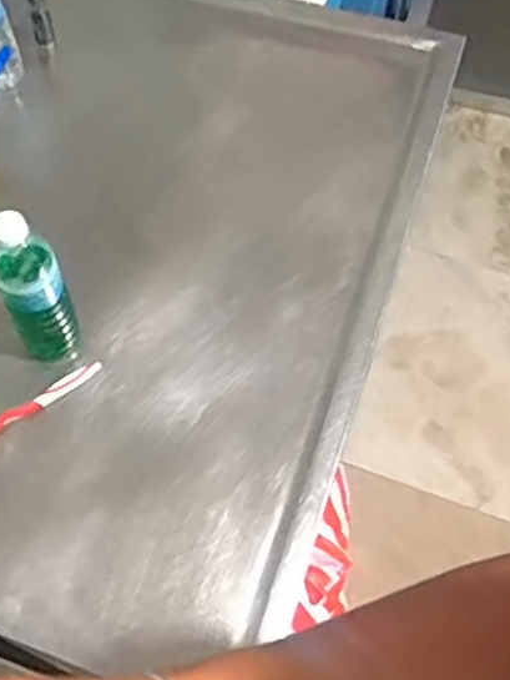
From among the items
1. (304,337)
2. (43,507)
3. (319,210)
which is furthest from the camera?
(319,210)

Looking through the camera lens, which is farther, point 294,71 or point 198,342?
point 294,71

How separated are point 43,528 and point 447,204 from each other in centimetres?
147.1

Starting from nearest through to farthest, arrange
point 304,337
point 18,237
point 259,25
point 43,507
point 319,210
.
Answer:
point 18,237 → point 43,507 → point 304,337 → point 319,210 → point 259,25

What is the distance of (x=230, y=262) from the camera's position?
0.934m

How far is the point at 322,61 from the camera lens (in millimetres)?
1080

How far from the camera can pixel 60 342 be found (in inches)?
33.11

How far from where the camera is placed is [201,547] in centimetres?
77.5

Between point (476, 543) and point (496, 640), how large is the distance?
1.255m

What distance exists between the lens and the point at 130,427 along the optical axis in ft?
2.730

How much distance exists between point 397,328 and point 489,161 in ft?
1.945

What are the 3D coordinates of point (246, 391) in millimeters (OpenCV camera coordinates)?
(-10, 56, 890)

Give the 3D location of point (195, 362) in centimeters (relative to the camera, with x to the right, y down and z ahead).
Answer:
(-6.7, 2.5, 91.1)

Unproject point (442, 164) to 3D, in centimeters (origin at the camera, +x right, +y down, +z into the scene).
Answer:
(46.5, -43.9, 205.9)

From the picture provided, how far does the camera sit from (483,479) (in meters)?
1.669

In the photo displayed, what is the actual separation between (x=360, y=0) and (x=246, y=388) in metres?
1.268

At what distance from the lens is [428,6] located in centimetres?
203.6

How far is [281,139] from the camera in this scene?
1026 mm

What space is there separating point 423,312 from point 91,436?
1.177 meters

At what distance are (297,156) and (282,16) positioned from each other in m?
0.218

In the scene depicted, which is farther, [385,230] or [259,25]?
[259,25]

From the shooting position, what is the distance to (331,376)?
834 millimetres

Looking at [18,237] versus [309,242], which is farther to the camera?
[309,242]
